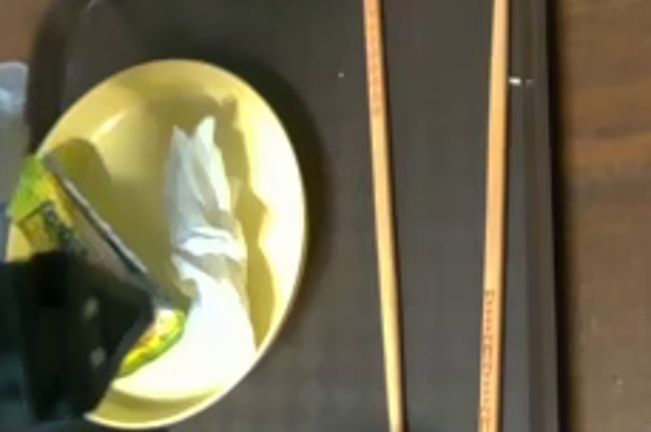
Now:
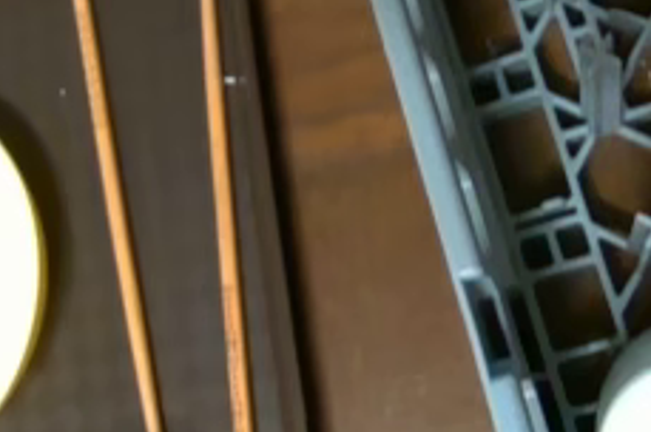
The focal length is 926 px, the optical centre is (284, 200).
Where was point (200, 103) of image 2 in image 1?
[482, 102]
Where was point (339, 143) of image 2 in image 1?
[626, 159]
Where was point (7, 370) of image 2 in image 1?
[259, 340]
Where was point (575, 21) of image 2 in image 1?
out of view
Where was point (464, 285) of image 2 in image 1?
out of view
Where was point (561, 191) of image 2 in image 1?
out of view
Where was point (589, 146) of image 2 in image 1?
out of view
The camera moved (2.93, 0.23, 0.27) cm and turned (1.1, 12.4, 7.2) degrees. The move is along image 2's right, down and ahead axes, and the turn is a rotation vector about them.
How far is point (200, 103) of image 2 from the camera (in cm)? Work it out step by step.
Match in image 1: (482, 102)
Lens distortion: small
With the camera's turn undone = (482, 102) rotated by (-1.1, -12.4, -7.2) degrees = (267, 111)
Disparity in x = 267 - 200 = 67 px
Pixels from centre = 267 - 284 = -17 px
Depth = (focal length × move right - pixels from centre × move ahead) / disparity = (926 × 2.93 - (-17) × 0.27) / 67 = (2713.18 - (-4.59)) / 67 = 2717.77 / 67 = 40.6 cm
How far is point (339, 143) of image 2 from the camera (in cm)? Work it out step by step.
Match in image 1: (626, 159)
Lens distortion: small
With the camera's turn undone = (626, 159) rotated by (-1.1, -12.4, -7.2) degrees = (406, 150)
Disparity in x = 406 - 339 = 67 px
Pixels from centre = 406 - 284 = 122 px
Depth = (focal length × move right - pixels from centre × move ahead) / disparity = (926 × 2.93 - 122 × 0.27) / 67 = (2713.18 - 32.94) / 67 = 2680.24 / 67 = 40.0 cm
